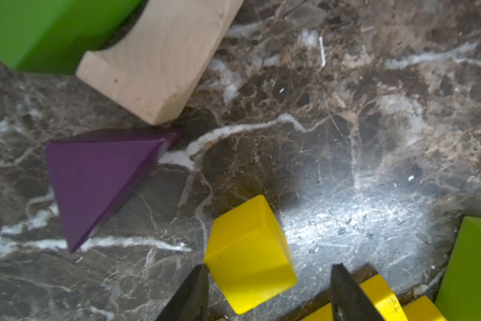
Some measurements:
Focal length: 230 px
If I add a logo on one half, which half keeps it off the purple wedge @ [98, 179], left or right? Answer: Right
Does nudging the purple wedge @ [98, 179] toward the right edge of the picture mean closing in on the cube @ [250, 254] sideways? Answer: Yes
